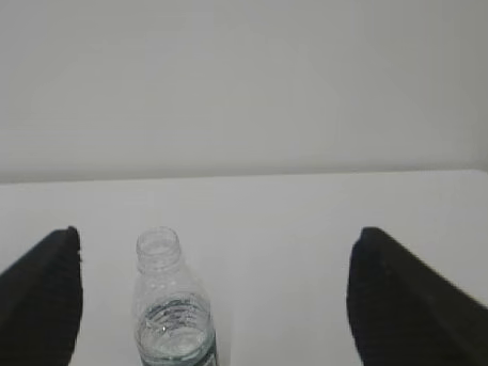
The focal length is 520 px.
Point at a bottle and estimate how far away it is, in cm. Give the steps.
Position in the image: (176, 344)
Opposite edges: (135, 327), (212, 314)
Apparent size = √((212 - 135)² + (327 - 314)²) = 78 px
Physical size ≈ 5.5 cm
Distance = focal length × physical size / apparent size = 520 × 5.5 / 78 = 36.7 cm
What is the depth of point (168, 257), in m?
0.35
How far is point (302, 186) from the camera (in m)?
0.67
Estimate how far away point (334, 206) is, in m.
0.62
